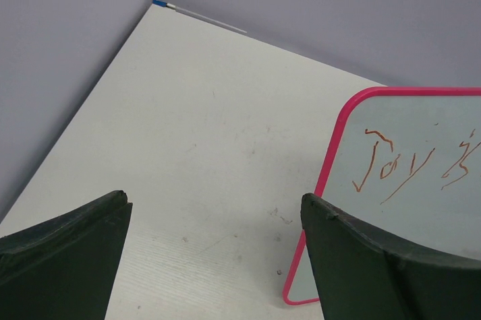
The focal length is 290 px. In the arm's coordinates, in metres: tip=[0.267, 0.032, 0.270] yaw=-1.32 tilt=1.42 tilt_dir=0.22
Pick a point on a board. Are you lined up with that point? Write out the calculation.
Board: at (425, 221)
Going straight down, the gripper lands at: (179, 280)
Error right in the picture ≈ 0.267 m
Error up in the picture ≈ 0.052 m
Picture right, in the arm's axes = (cos(yaw), sin(yaw)) = (cos(-1.32), sin(-1.32)) = (0.248, -0.969)
Picture up, in the arm's axes = (-sin(yaw), cos(yaw)) = (0.969, 0.248)
Move = error right × picture right + error up × picture up = 0.267 × (0.248, -0.969) + 0.052 × (0.969, 0.248) = (0.117, -0.246) m
New position = tip + move = (0.267, 0.032) + (0.117, -0.246) = (0.384, -0.214) m
Length of the move = √(0.117² + (-0.246)²) = 0.272 m
Lined up (within 0.02 m)? 0.272 ≥ 0.02, so no
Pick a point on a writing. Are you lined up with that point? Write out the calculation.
Writing: at (404, 164)
Going straight down, the gripper lands at: (179, 280)
Error right in the picture ≈ 0.187 m
Error up in the picture ≈ 0.076 m
Picture right, in the arm's axes = (cos(yaw), sin(yaw)) = (cos(-1.32), sin(-1.32)) = (0.248, -0.969)
Picture up, in the arm's axes = (-sin(yaw), cos(yaw)) = (0.969, 0.248)
Move = error right × picture right + error up × picture up = 0.187 × (0.248, -0.969) + 0.076 × (0.969, 0.248) = (0.120, -0.162) m
New position = tip + move = (0.267, 0.032) + (0.120, -0.162) = (0.387, -0.130) m
Length of the move = √(0.120² + (-0.162)²) = 0.202 m
Lined up (within 0.02 m)? 0.202 ≥ 0.02, so no
